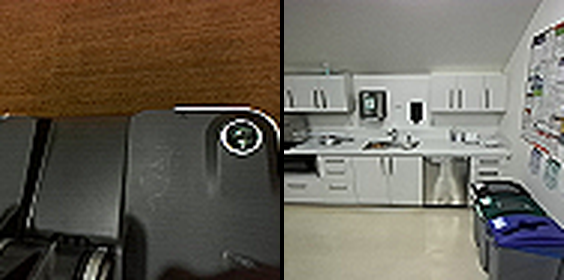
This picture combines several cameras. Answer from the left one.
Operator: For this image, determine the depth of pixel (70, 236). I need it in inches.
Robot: It's 18.0 inches away.
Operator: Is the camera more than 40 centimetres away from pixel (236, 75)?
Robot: Yes.
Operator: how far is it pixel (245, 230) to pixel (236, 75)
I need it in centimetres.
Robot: ~44.6 centimetres
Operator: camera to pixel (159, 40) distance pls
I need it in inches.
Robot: 31.0 inches or so.
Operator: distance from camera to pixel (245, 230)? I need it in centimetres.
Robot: 40.9 centimetres, roughly.
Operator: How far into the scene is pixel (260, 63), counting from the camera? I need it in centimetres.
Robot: The depth is 72.8 centimetres.
